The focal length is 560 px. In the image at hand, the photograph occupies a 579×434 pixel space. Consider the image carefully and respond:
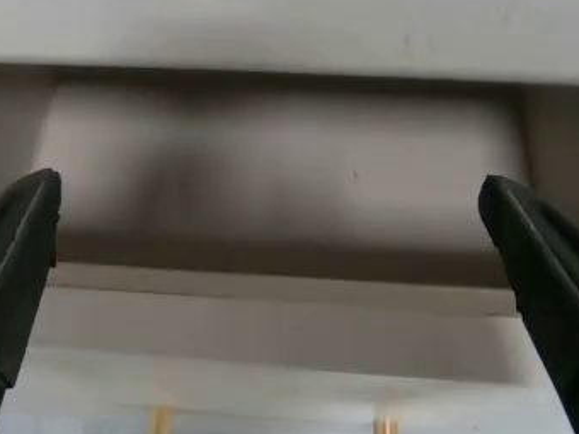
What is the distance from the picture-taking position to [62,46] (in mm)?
181

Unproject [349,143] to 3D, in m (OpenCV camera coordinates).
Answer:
(0.040, -0.050, 0.388)

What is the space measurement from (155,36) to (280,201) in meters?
0.205

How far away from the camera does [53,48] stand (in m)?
0.183

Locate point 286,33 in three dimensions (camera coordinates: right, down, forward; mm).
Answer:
(-1, -59, 179)

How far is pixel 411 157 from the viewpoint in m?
0.385

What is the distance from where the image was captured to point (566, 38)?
0.614 ft

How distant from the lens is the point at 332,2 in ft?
0.554

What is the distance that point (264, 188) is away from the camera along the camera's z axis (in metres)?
0.376

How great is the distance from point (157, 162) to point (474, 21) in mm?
246

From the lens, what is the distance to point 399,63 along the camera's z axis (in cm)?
19.4

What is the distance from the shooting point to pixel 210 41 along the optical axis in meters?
0.180

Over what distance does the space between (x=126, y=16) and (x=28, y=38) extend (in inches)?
1.52

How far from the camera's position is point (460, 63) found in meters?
0.196

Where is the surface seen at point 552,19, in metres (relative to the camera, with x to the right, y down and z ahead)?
(0.080, -0.061, 0.179)

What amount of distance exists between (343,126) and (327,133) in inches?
0.46
